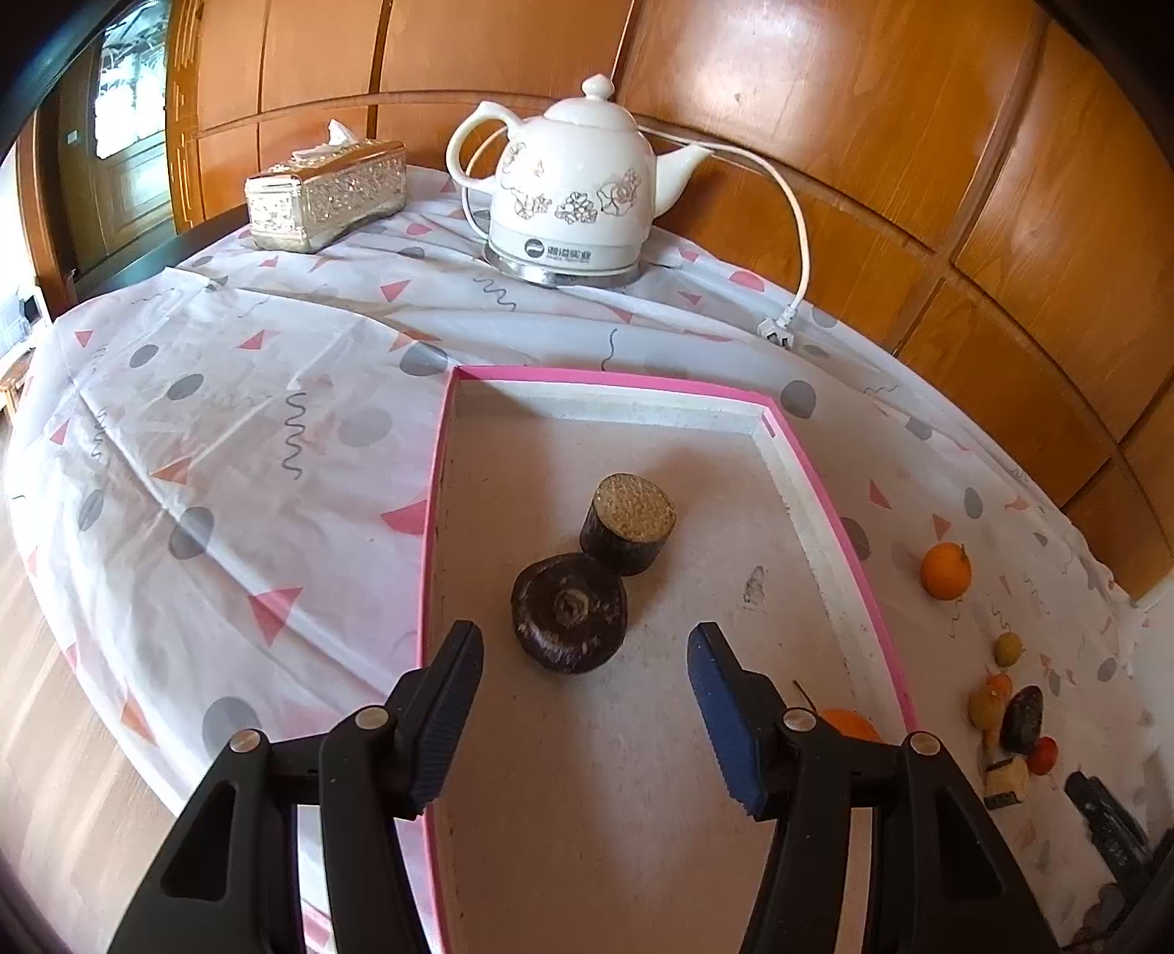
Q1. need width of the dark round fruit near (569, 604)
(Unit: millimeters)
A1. ~39 millimeters

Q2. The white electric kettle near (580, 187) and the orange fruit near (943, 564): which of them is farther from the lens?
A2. the white electric kettle

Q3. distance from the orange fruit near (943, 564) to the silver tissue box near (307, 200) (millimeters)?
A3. ~614 millimeters

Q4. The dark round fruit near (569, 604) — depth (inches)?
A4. ~6.0 inches

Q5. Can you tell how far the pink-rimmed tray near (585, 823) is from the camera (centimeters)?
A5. ~12.7 centimeters

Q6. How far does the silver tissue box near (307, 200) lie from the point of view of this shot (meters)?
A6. ~0.304 meters

